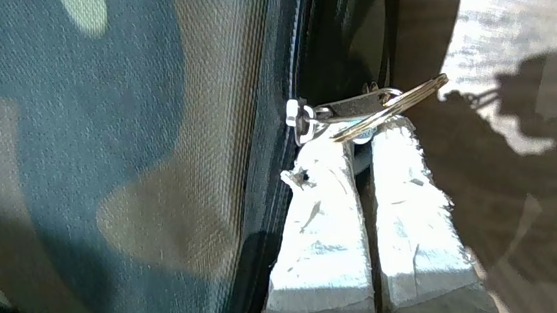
Query: How far back from the lens is the spot at (501, 226)?
Result: ~239 mm.
Query: How far back from the lens is the spot at (452, 297)?
Result: ~73 mm.
Query: distance camera the spot at (193, 47)
Result: ~108 mm.
Query: Tell me the distance from the viewpoint to the spot at (109, 291).
Result: ~144 mm.
Query: Figure out whether the spot at (358, 10) or the spot at (480, 193) is nearer the camera.
Result: The spot at (358, 10).
Query: camera to the spot at (493, 174) distance pls
Result: ~237 mm.
